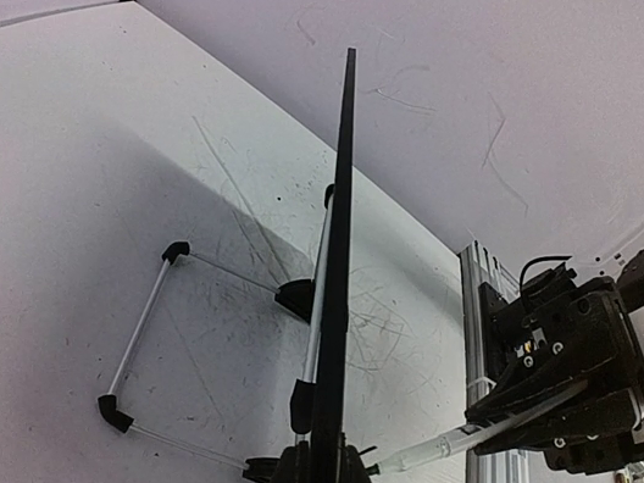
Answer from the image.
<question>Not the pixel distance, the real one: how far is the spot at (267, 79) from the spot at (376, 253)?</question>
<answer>0.329 metres</answer>
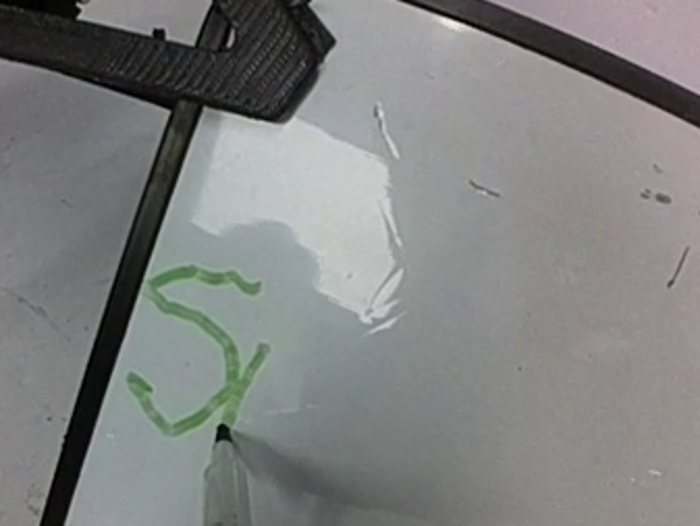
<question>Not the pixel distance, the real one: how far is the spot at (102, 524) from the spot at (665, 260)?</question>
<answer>0.129 metres</answer>
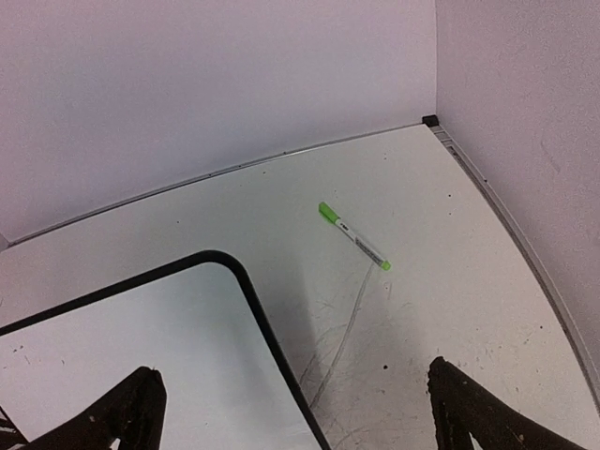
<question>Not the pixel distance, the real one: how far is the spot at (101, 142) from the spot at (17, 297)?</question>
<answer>0.377 metres</answer>
